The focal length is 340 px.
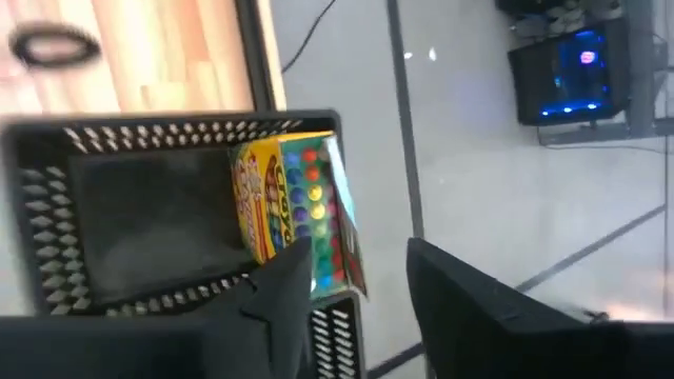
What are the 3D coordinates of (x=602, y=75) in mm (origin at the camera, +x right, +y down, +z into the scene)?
(1435, -622, 1797)

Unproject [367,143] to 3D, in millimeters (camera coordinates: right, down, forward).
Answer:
(146, -212, 1497)

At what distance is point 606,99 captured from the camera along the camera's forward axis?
1.822 metres

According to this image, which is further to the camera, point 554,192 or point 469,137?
point 554,192

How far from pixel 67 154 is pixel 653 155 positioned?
4400 millimetres

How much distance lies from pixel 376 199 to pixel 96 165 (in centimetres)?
138.7

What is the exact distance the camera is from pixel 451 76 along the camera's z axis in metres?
1.770

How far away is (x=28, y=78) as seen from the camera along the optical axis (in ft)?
0.936

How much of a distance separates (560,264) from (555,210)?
0.415 meters

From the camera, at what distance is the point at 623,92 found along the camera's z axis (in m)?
1.860

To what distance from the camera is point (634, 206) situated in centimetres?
304.6

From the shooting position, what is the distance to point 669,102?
6.574 ft

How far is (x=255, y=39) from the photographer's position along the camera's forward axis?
0.372 meters

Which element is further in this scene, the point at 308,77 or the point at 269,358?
the point at 308,77

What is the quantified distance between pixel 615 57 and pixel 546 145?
24.79 inches

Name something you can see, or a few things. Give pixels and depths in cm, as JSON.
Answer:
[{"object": "yellow-and-green crayon box", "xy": [295, 205], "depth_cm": 14.4}]

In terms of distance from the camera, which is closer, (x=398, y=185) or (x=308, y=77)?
(x=308, y=77)

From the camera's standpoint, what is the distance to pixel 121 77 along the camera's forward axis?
0.320 metres
